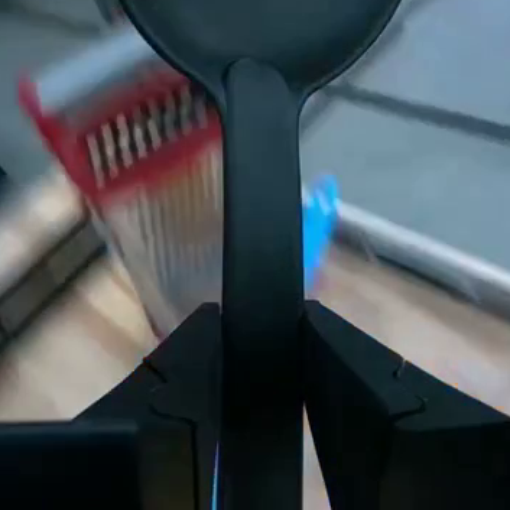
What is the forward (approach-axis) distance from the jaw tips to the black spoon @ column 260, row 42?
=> Close to 3.0 cm.
